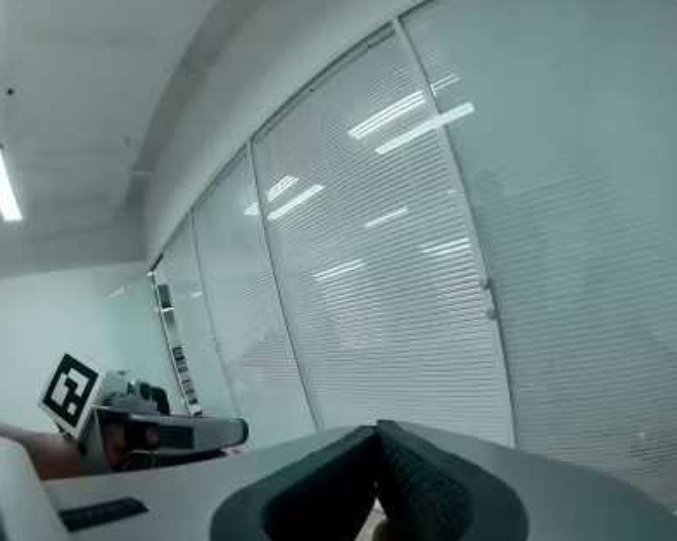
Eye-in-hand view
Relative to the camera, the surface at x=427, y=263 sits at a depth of 36 in.
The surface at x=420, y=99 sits 35 in from the camera.
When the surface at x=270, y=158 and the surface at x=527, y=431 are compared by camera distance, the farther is the surface at x=270, y=158.
